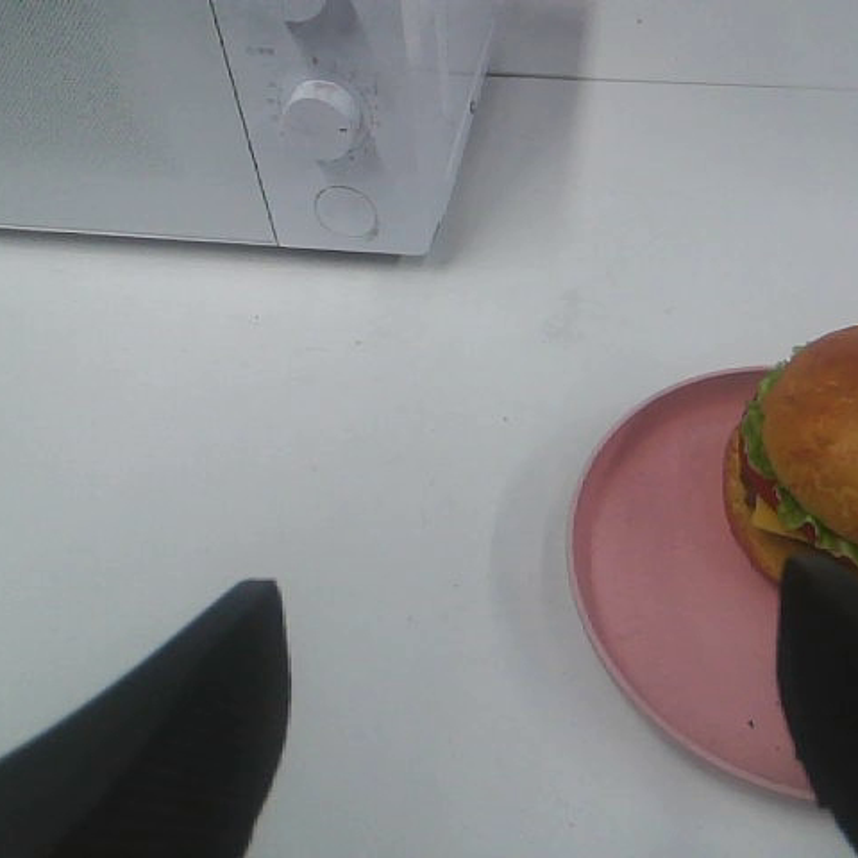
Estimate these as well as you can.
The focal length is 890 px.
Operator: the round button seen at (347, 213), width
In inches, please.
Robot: Around 1.4 in
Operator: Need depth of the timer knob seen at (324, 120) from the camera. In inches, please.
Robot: Around 17.9 in
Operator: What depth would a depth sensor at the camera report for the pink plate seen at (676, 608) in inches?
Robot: Around 15.4 in
